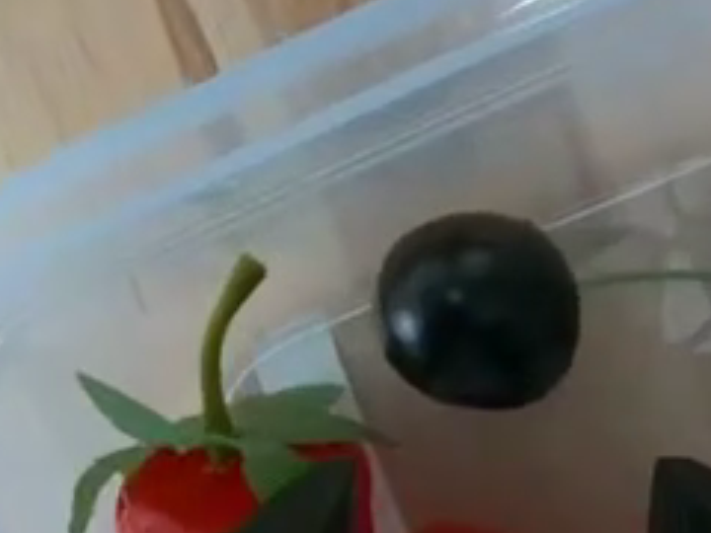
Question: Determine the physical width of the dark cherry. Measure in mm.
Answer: 26

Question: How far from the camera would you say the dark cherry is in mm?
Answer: 119

